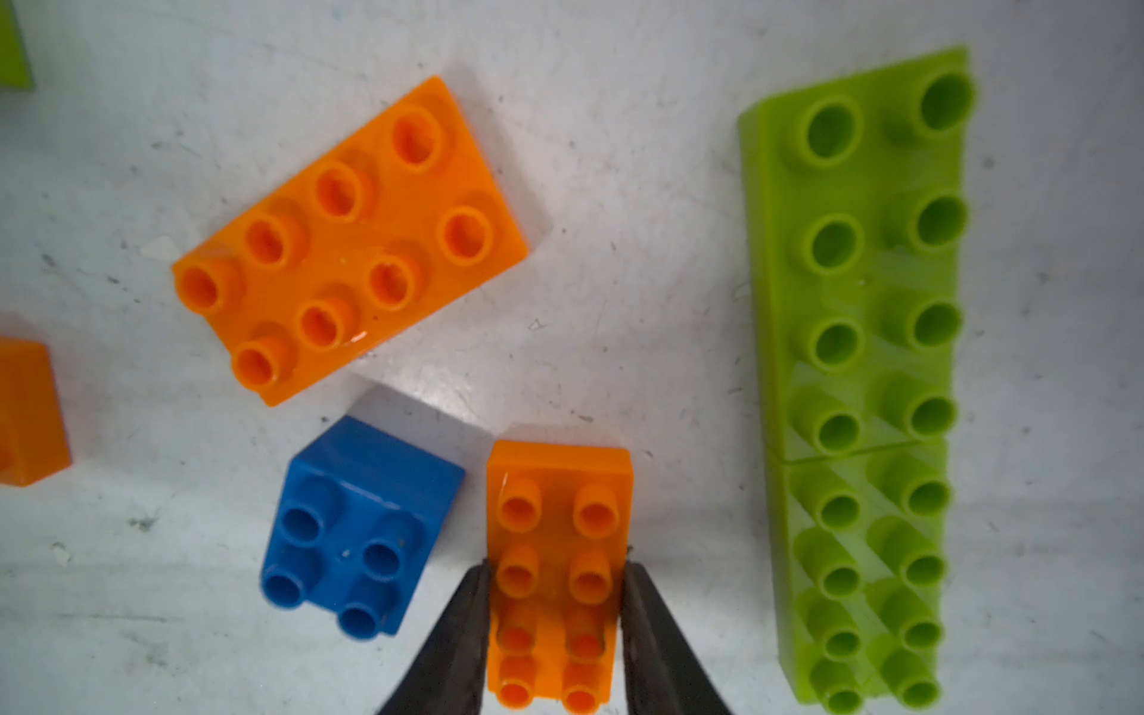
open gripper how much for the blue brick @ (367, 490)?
30 millimetres
